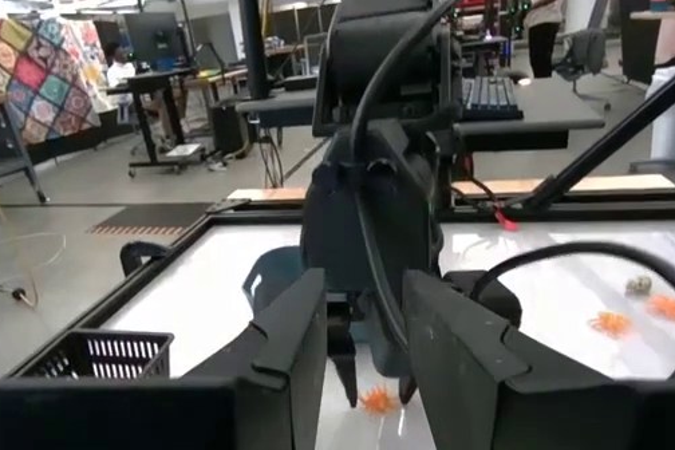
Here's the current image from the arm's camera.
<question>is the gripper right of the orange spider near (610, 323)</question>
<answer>No.</answer>
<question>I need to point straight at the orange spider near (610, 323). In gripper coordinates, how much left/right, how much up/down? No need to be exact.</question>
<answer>Right: 0.25 metres / down: 0.17 metres.</answer>
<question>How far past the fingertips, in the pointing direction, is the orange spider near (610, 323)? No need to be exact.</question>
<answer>Approx. 0.24 metres.</answer>
